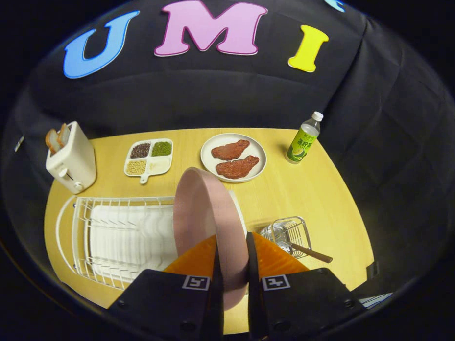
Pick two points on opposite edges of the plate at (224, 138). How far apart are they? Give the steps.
Physical size ≈ 20.0 cm
Edge pixels: (201, 158), (266, 158)
Apparent size = 266 - 201 = 65 px
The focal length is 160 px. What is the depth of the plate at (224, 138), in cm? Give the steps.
Distance from the camera = focal length × physical size / apparent size = 160 × 20.0 / 65 = 49.2 cm
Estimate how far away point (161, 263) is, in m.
0.26
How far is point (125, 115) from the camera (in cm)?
47.0
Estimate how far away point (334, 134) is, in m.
0.81
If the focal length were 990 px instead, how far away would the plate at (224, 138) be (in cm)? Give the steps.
Distance from the camera = focal length × physical size / apparent size = 990 × 20.0 / 65 = 304.6 cm
